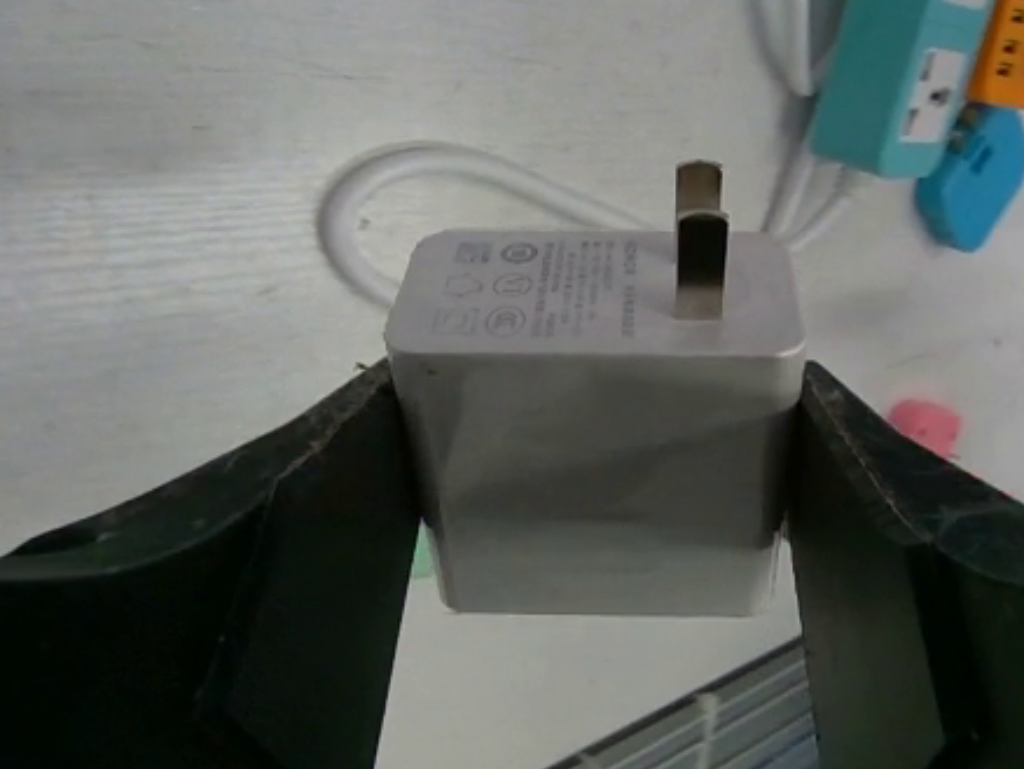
1. Suppose the arm on whichever side of the frame is closer handles the blue plug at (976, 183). Is that the right-side arm?
A) no
B) yes
B)
2. Scanning the photo from the right edge inward, does the white plug adapter show up earlier than the blue plug?
A) no
B) yes
A)
3. Comparing closeness to the camera, which of these claims is accurate: the blue plug is nearer or the white plug adapter is nearer?
A) the white plug adapter is nearer
B) the blue plug is nearer
A)
4. If depth is the z coordinate along the optical axis, pointing away from the lens, is the depth of the blue plug higher than that of the white plug adapter?
A) no
B) yes
B)
